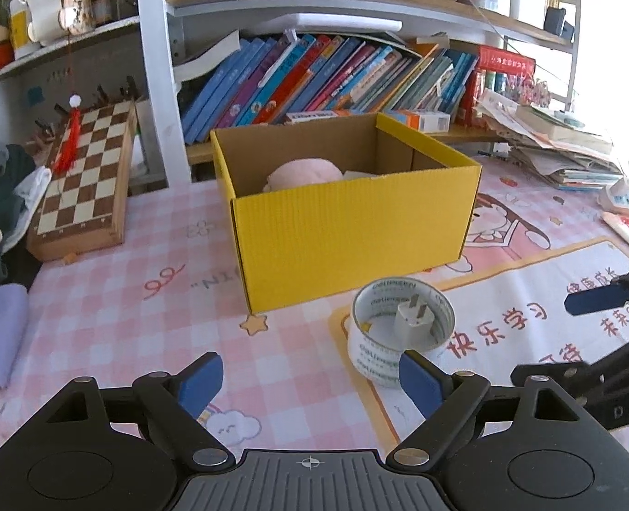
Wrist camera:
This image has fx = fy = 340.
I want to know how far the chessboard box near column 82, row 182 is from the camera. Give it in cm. 39.9 cm
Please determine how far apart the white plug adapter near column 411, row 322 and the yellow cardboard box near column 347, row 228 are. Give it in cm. 9.4 cm
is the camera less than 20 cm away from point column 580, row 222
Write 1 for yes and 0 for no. 0
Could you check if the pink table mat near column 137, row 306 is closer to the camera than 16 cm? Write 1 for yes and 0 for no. 0
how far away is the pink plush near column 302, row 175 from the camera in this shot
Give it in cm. 38.0 cm
